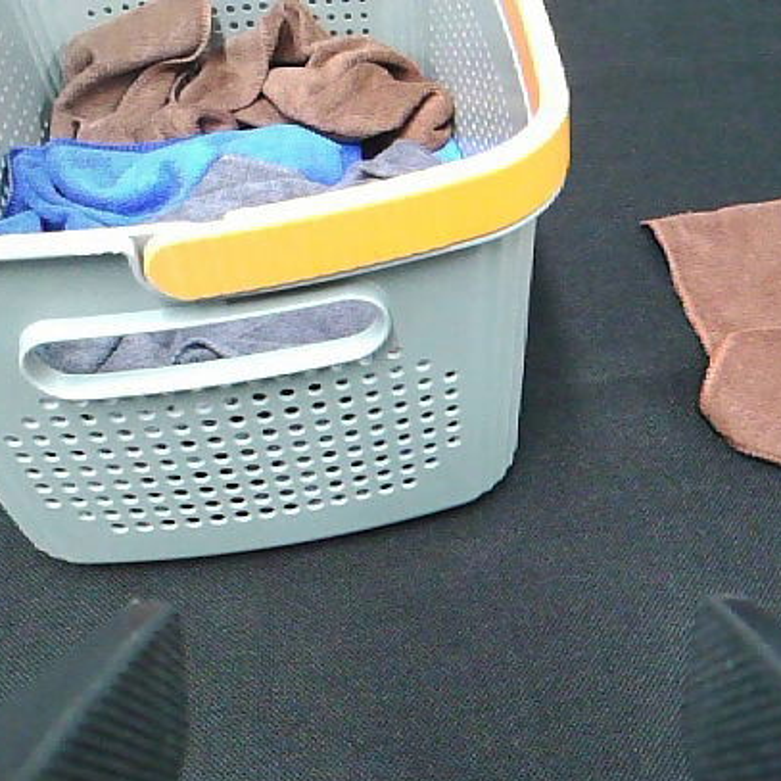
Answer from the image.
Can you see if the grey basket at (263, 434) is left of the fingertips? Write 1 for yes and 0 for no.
1
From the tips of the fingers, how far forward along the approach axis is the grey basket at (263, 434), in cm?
23.4 cm
